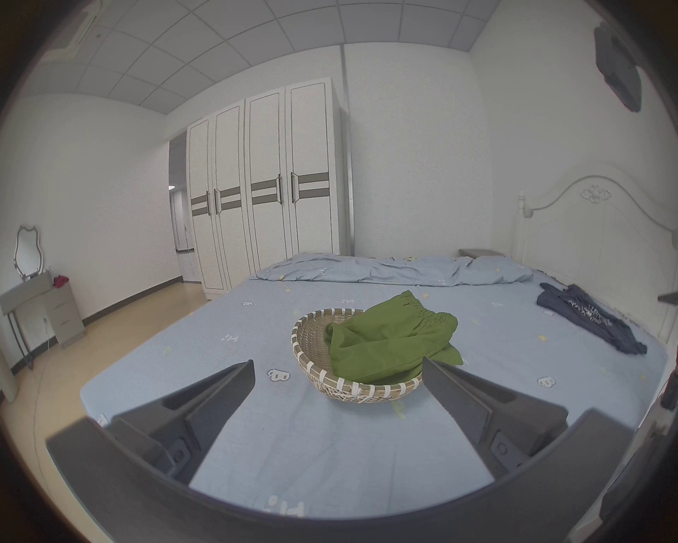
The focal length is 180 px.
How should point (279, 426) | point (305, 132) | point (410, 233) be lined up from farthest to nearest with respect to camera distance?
point (410, 233) → point (305, 132) → point (279, 426)

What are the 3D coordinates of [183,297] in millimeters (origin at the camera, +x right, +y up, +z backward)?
(-2138, -359, -2041)

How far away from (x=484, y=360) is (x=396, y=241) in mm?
1626

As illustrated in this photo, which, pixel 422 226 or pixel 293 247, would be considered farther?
pixel 422 226

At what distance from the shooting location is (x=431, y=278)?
2.759 ft

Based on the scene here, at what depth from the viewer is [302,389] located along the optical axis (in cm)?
31.9

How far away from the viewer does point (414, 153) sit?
5.165 feet

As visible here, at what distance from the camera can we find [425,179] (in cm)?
163.0

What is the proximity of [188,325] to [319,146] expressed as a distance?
4.625 ft

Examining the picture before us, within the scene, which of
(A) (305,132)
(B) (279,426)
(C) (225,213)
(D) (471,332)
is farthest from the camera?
(C) (225,213)

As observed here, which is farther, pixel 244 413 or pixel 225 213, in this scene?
pixel 225 213

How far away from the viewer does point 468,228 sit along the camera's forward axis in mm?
1672

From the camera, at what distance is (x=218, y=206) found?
1508 mm

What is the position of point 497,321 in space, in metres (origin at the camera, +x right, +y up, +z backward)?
(0.527, -0.166, -0.476)

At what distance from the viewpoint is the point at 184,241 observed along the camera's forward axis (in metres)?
2.617

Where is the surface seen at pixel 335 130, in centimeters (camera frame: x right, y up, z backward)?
(-2.7, 112.4, -124.2)

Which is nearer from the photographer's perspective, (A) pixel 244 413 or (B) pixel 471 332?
(A) pixel 244 413

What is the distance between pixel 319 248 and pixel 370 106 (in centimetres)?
160.4

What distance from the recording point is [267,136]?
1.260 meters

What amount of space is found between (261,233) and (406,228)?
1.407 metres

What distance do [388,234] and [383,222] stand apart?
0.133m

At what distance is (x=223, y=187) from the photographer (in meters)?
1.447

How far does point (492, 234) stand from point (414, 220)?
0.919m
